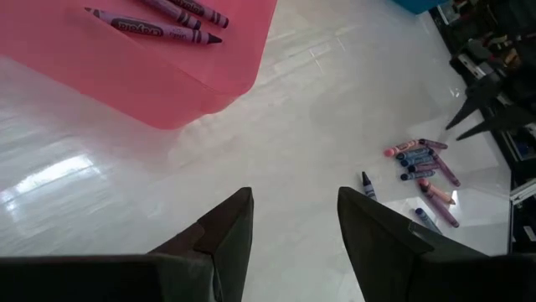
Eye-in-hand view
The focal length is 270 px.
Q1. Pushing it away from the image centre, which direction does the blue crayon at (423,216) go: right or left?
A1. right

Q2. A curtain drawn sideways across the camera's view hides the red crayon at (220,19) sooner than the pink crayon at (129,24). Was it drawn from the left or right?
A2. right

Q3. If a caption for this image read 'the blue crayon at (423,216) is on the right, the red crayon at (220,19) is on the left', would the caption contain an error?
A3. no

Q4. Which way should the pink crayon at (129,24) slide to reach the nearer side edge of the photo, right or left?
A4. left

